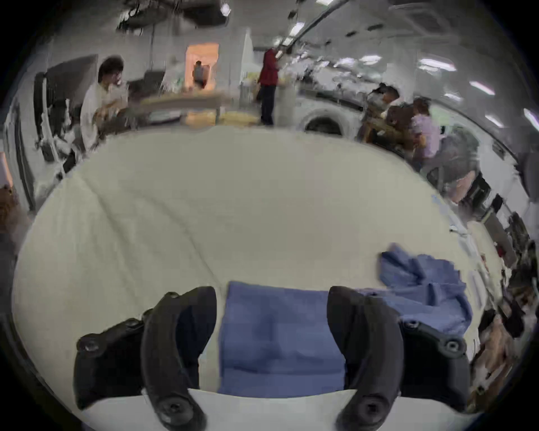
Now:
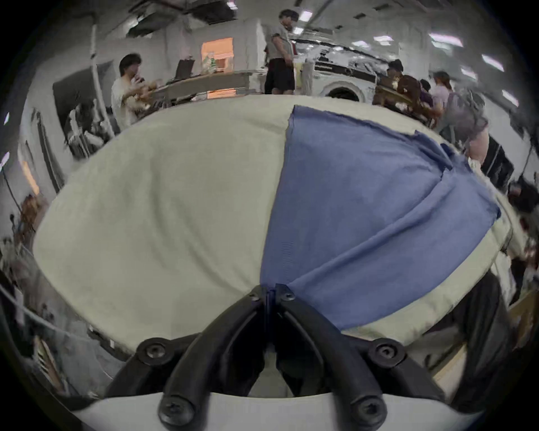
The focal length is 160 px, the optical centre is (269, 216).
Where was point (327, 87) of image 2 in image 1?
[309, 115]
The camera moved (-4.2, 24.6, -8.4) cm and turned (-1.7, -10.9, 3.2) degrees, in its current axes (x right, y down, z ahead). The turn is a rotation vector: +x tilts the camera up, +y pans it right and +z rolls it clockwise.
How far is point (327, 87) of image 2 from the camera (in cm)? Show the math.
Same point in image 1: (309, 115)
Lens distortion: too large to triangulate
Depth by eye ≈ 97.4 cm
